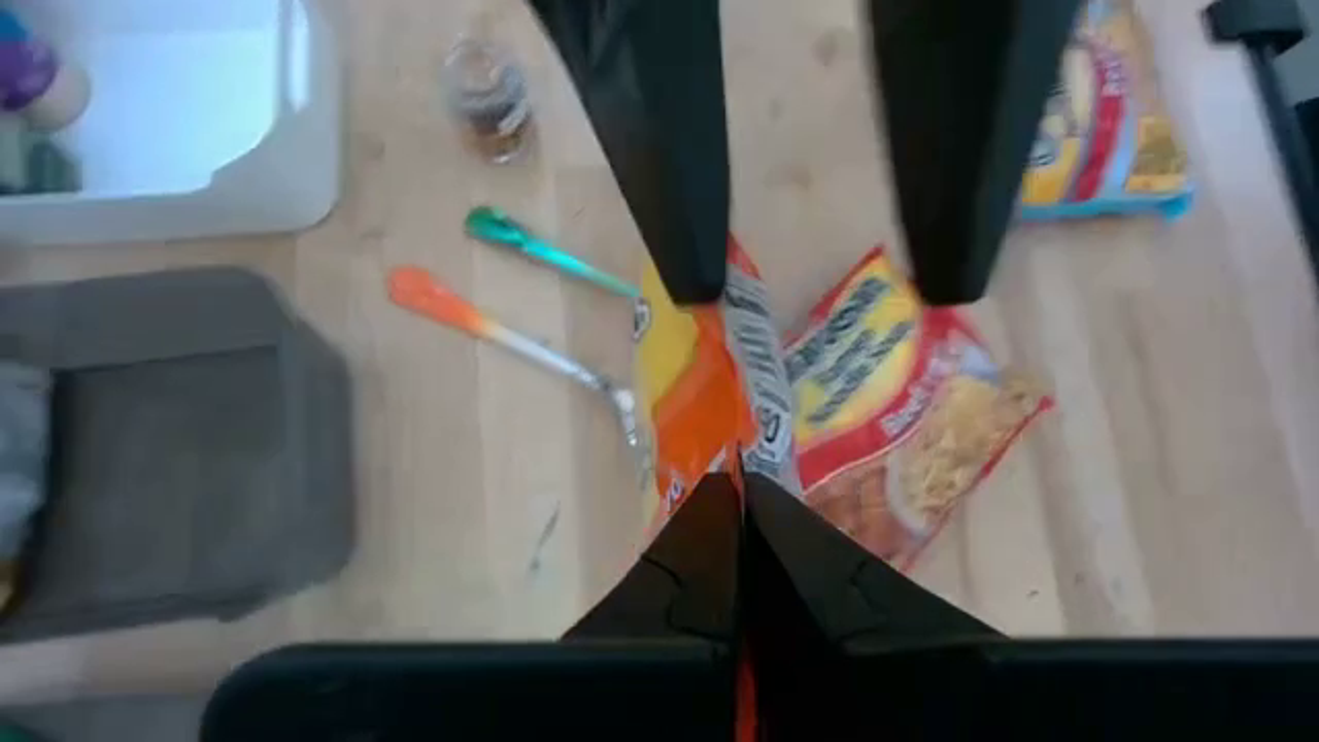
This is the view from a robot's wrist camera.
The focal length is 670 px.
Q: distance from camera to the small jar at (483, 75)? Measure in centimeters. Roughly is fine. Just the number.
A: 32
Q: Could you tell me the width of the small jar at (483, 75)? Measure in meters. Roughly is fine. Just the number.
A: 0.04
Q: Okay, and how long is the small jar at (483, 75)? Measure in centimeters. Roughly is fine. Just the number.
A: 6
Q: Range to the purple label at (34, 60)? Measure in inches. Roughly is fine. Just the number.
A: 13
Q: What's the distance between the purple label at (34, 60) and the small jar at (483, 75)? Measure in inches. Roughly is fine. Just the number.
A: 9
